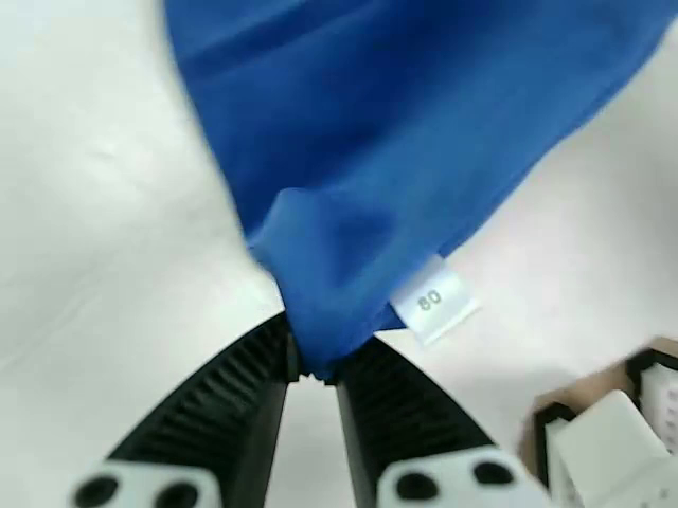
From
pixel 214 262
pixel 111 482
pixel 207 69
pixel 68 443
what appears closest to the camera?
pixel 111 482

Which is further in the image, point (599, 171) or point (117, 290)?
point (117, 290)

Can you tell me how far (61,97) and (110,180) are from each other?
4.2cm

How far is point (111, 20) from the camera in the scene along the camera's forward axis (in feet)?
0.68

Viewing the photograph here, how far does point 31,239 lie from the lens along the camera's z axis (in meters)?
0.25

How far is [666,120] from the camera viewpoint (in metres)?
0.20

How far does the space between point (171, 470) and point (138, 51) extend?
0.19m

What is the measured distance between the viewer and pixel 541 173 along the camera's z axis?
216mm

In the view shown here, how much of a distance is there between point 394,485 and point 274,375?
4.3 cm

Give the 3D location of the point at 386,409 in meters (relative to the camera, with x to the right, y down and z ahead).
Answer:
(0.010, 0.031, 0.096)

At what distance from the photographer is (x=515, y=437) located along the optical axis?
0.27m

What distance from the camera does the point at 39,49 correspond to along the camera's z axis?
215 mm

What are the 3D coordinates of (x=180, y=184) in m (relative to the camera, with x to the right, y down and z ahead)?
(-0.077, -0.034, 0.233)

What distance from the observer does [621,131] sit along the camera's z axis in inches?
8.17

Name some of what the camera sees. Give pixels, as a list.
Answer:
- small white label (433, 302)

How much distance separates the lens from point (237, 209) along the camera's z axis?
23.1cm

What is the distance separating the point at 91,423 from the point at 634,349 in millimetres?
308

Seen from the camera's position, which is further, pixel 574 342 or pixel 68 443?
pixel 68 443
